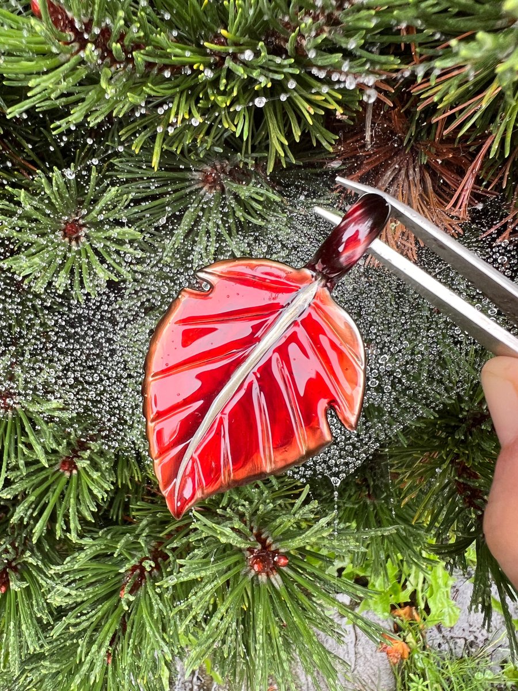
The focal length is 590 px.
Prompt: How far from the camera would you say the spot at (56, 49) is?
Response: 7.8 centimetres or so.

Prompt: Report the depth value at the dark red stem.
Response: Approximately 9.0 centimetres.

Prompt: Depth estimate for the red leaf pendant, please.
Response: Looks like 9.3 centimetres.

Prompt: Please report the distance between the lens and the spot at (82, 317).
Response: It's roughly 12.2 centimetres from the lens.

